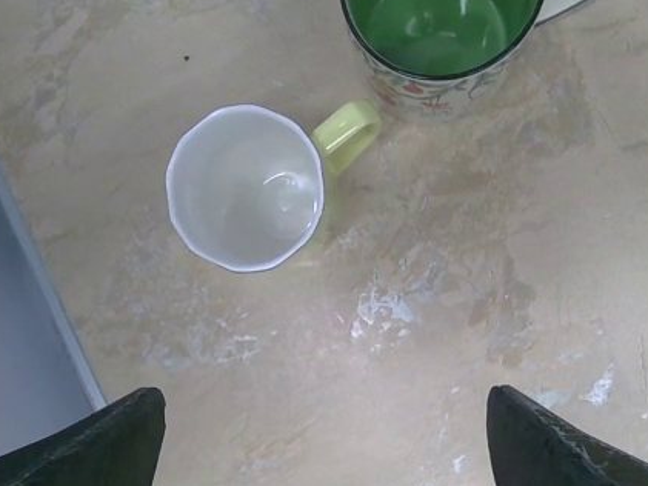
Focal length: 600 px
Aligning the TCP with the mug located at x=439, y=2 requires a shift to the right.
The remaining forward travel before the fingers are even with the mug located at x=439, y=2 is 12.6 in.
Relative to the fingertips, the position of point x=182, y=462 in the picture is lower.
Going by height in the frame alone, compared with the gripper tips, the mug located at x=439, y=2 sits higher.
